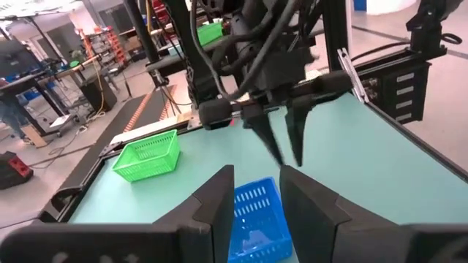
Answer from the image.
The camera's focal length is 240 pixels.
From the camera's point of view, does the green basket seen at 156,146 need to move closer or farther to get to the blue basket seen at 260,237? closer
one word, left or right: which side of the blue basket seen at 260,237 is the green basket seen at 156,146 on in the picture? left
can you tell me if the blue basket seen at 260,237 is down or up from the green basket seen at 156,146 in the picture? down
